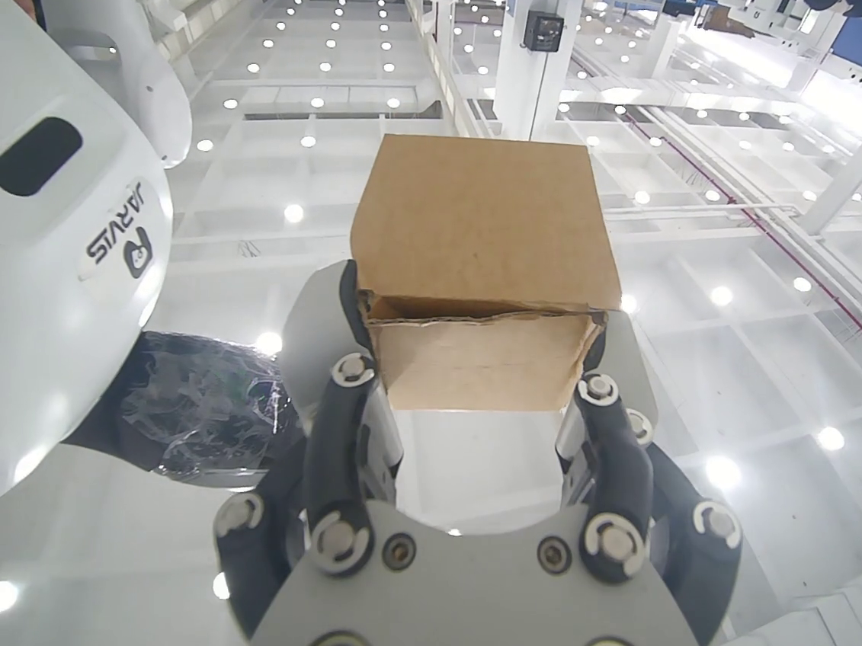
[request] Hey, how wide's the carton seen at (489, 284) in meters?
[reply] roughly 0.071 m
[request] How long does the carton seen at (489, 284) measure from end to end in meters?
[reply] roughly 0.102 m
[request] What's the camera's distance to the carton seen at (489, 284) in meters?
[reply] roughly 0.098 m
